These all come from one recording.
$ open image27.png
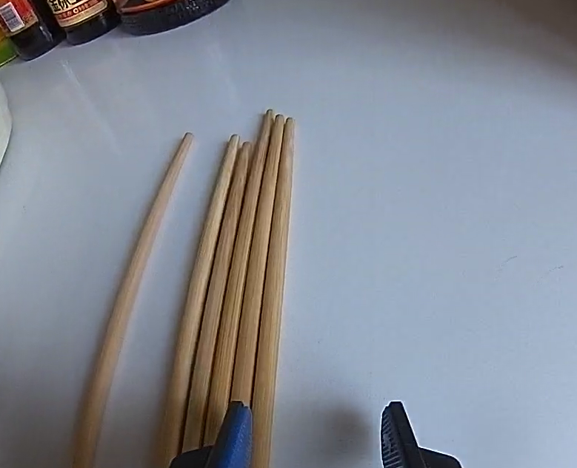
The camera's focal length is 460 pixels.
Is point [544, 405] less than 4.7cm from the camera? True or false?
false

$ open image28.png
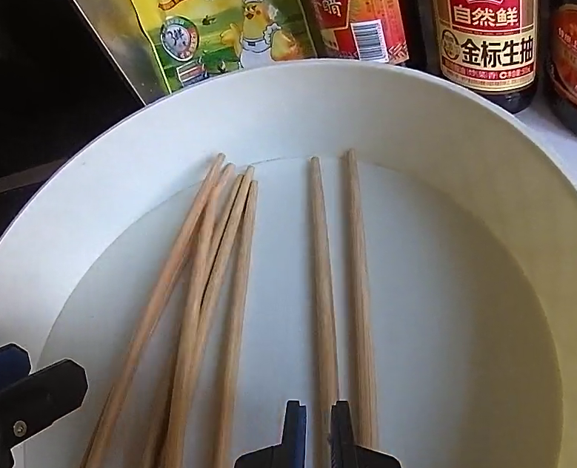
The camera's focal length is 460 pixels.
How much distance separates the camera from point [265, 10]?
29.1cm

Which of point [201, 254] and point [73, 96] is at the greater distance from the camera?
point [73, 96]

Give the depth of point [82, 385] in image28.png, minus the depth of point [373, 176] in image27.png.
-3.6cm

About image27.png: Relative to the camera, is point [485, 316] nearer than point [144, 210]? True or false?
true

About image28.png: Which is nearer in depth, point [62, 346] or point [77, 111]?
point [62, 346]

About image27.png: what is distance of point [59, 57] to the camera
35.7cm

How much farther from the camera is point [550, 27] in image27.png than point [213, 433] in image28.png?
6.7cm

